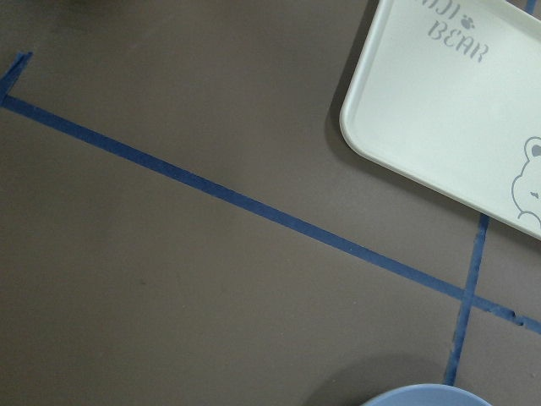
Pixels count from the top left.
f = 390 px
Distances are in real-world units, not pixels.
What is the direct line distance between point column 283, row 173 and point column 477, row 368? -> 9.0 inches.
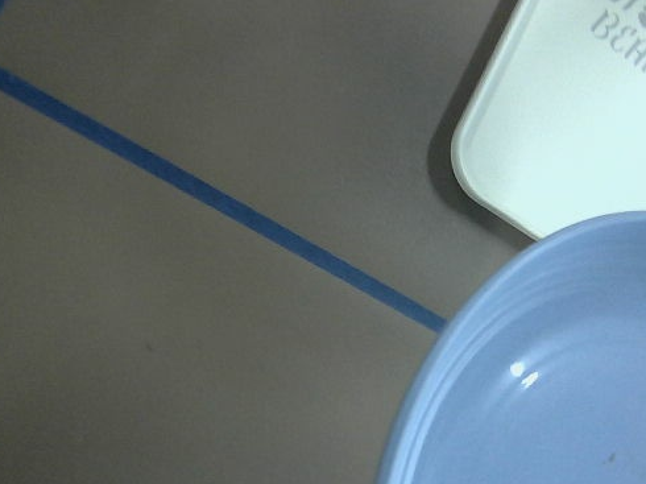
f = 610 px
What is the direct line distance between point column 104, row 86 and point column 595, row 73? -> 11.8 inches.
